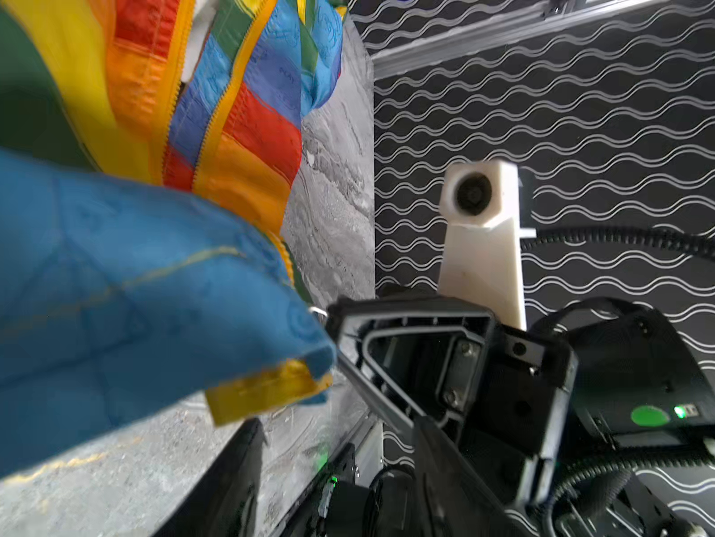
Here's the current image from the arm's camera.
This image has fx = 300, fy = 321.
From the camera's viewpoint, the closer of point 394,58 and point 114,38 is point 114,38.
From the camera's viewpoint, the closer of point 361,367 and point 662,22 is point 361,367.
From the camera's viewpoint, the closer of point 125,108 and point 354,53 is point 125,108.
